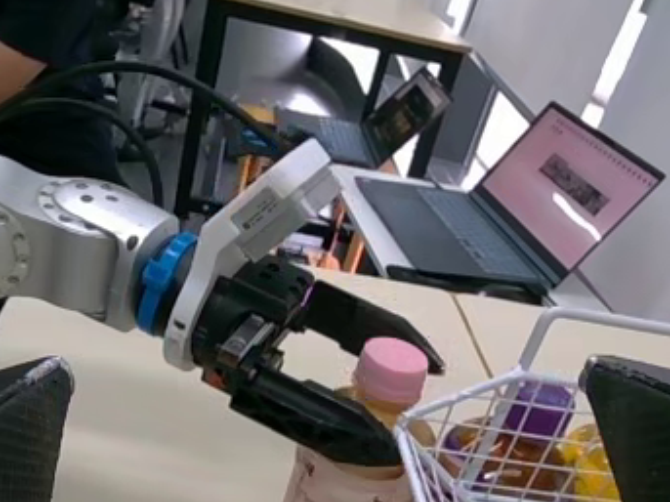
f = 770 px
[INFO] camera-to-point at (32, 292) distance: 34.1 cm
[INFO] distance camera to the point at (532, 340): 24.2 cm
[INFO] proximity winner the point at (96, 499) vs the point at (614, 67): the point at (96, 499)
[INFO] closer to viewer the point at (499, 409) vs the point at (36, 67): the point at (499, 409)
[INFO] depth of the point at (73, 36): 112.0 cm
